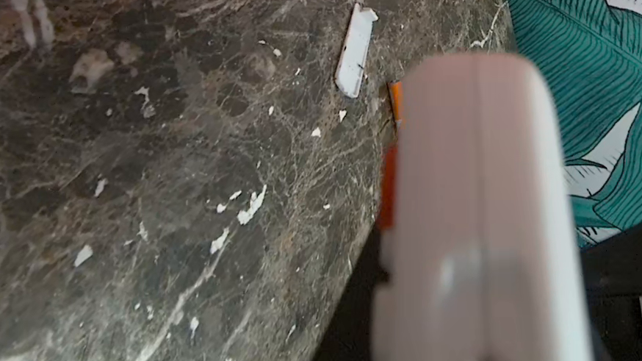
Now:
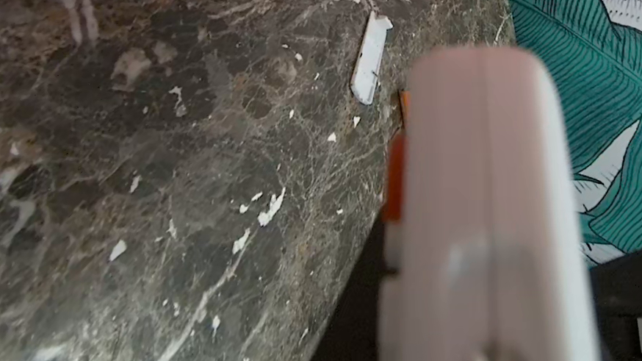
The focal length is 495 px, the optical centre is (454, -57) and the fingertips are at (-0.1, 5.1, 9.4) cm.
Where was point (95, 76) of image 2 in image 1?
[51, 79]
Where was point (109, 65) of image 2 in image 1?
[67, 68]
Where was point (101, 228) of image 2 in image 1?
[64, 234]
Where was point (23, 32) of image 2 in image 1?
out of view
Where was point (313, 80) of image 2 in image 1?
[294, 75]
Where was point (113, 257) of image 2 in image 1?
[78, 263]
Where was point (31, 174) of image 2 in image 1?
out of view
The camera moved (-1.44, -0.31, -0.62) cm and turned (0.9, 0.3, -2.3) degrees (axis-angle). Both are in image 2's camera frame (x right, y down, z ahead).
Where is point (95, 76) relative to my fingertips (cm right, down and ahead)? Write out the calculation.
In image 1: (51, 79)
Lens distortion: small
Without the rotation = (51, 79) rotated by (-0.9, -0.3, 2.3) degrees = (40, 71)
Shift in x = 40 - 95 = -55 px
Pixels from centre = 40 - 454 = -414 px
Depth = (focal length · move right - pixels from centre · move ahead) / shift = (495 · (-1.44) - (-414) · (-0.62)) / (-55) = (-712.8 - 256.68) / (-55) = -969.48 / (-55) = 17.6 cm
Right of the camera ≈ -12.8 cm
Down from the camera ≈ 4.4 cm
From the fingertips = (right, down, depth) - fingertips = (-12.8, 4.4, 17.6) - (-0.1, 5.1, 9.4) = (-12.7, -0.7, 8.2) cm
Would closing now pinch that exact spot? no
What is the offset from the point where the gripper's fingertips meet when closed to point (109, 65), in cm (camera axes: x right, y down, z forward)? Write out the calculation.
In image 1: (67, 68)
Lens distortion: small
Without the rotation = (67, 68) rotated by (-0.9, -0.3, 2.3) degrees = (56, 61)
Shift in x = 56 - 109 = -53 px
Pixels from centre = 56 - 454 = -398 px
Depth = (focal length · move right - pixels from centre · move ahead) / shift = (495 · (-1.44) - (-398) · (-0.62)) / (-53) = (-712.8 - 246.76) / (-53) = -959.56 / (-53) = 18.1 cm
Right of the camera ≈ -12.6 cm
Down from the camera ≈ 4.2 cm
From the fingertips = (right, down, depth) - fingertips = (-12.6, 4.2, 18.1) - (-0.1, 5.1, 9.4) = (-12.5, -0.9, 8.7) cm
Would closing now pinch that exact spot? no
